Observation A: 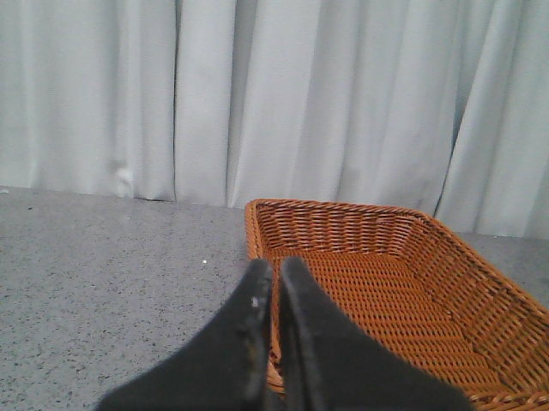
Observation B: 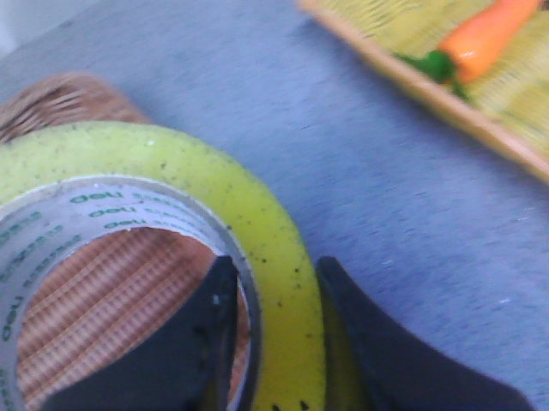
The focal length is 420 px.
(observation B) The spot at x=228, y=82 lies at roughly 35.8 cm from the camera.
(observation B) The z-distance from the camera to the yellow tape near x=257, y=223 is 10.9 cm.
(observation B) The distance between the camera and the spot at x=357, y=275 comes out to 28.9 cm.
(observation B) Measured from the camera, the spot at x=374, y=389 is 6.7 cm away.
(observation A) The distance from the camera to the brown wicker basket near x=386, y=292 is 45.2 cm.
